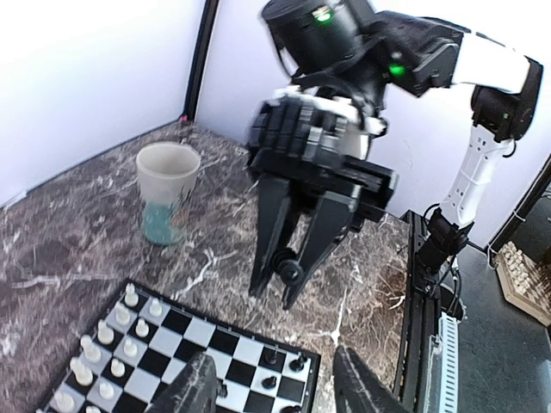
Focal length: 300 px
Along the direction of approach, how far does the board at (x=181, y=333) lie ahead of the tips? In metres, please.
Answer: 0.175 m.
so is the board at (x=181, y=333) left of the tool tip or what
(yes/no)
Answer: Yes.
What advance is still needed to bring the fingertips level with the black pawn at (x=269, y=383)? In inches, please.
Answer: 5.1 in.
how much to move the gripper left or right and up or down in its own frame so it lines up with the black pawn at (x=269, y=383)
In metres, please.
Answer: 0.002 m to the left; 0.221 m down.
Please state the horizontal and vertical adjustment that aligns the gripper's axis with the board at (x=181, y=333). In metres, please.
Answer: 0.109 m to the left; 0.186 m down.
